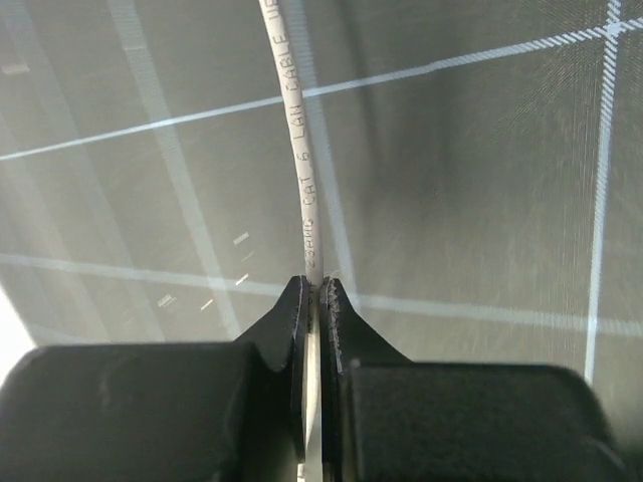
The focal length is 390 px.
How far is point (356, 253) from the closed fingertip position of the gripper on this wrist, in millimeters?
46

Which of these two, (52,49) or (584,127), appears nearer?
(584,127)

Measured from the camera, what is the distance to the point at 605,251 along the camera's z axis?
5.37 inches

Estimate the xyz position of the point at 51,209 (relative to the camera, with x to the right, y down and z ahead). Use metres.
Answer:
(-0.223, -0.026, 0.320)

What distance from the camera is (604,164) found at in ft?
0.41

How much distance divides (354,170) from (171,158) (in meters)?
0.11

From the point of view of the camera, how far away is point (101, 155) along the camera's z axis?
9.99 inches

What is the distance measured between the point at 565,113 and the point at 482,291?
7.6 cm

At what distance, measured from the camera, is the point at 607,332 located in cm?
14.9

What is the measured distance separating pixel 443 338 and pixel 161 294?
0.21m

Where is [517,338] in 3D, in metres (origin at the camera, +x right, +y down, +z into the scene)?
(0.084, 0.042, 0.168)

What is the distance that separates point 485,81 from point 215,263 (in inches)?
7.12

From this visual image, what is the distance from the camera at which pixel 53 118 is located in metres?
0.26

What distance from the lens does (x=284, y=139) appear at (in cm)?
18.0

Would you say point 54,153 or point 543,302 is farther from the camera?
point 54,153

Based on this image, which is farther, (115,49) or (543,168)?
(115,49)

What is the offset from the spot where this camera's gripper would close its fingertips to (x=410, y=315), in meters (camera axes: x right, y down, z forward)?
(0.045, 0.018, 0.041)

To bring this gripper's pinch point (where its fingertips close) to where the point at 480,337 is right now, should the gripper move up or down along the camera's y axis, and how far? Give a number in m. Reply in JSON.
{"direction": "down", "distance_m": 0.026}

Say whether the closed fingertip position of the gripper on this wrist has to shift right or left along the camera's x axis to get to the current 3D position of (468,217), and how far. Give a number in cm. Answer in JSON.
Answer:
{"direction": "right", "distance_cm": 6.0}

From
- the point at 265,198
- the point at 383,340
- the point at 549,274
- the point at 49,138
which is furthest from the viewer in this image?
the point at 49,138

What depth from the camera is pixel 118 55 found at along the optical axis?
0.21 m

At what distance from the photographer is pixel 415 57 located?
0.454ft

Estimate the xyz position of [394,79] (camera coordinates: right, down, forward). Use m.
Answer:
(0.026, -0.060, 0.145)

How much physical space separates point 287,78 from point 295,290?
0.07 m

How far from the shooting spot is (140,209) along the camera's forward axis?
26.0cm

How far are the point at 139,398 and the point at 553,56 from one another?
5.55 inches

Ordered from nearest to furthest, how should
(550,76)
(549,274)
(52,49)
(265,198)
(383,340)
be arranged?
1. (383,340)
2. (550,76)
3. (549,274)
4. (265,198)
5. (52,49)
